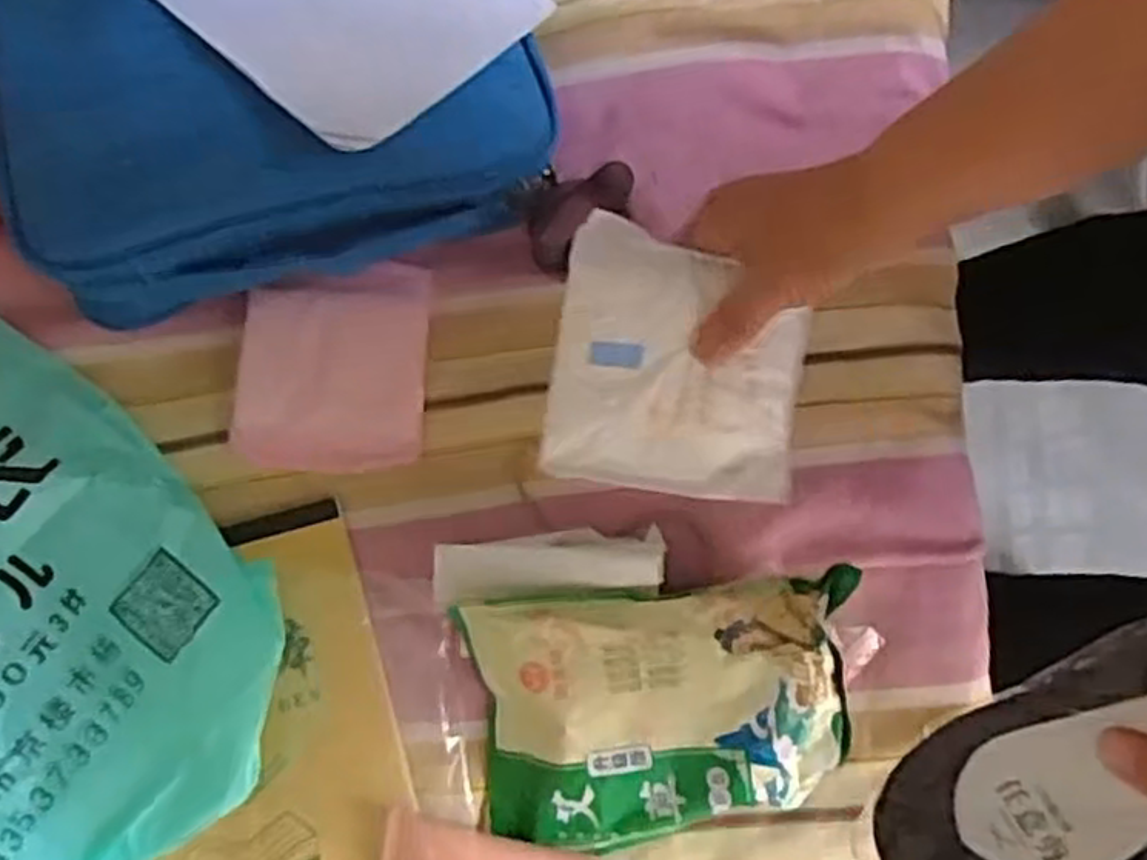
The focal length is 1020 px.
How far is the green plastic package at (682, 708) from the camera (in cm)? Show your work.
Edge pixels: (452, 617), (862, 573)
Actual span ≈ 20.8 cm
Span in pixels = √((862 - 452)² + (617 - 573)²) = 412 px
Depth = focal length × actual span / span in pixels = 1020 × 20.8 / 412 = 51.5 cm
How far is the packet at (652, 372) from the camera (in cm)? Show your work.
Edge pixels: (626, 218), (587, 483)
Actual span ≈ 13.0 cm
Span in pixels = √((626 - 587)² + (483 - 218)²) = 268 px
Depth = focal length × actual span / span in pixels = 1020 × 13.0 / 268 = 49.5 cm
